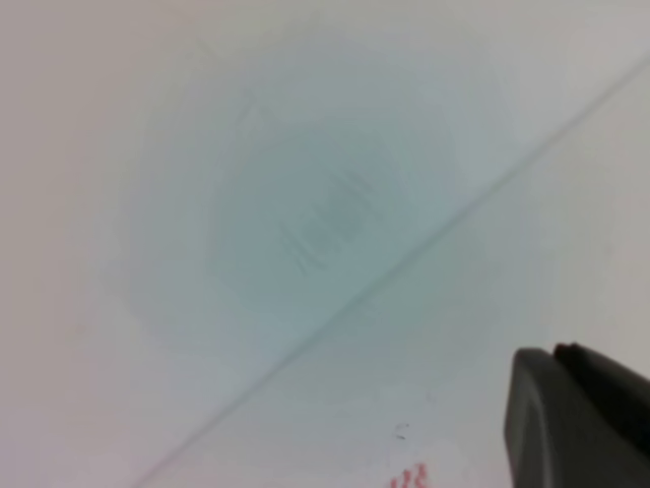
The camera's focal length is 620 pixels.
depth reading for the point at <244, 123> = 57 cm
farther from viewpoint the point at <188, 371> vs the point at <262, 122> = the point at <188, 371>
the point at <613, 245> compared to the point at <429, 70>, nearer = the point at <613, 245>
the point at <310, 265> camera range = 65 cm
